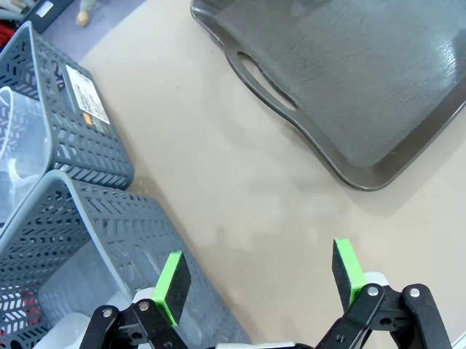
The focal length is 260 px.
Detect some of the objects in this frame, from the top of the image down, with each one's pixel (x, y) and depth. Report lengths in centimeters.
- dark gray tray: [370, 84], 22.7 cm
- gray plastic basket: [88, 148], 20.8 cm
- white plastic container: [24, 158], 21.1 cm
- gray plastic basket: [72, 245], 26.1 cm

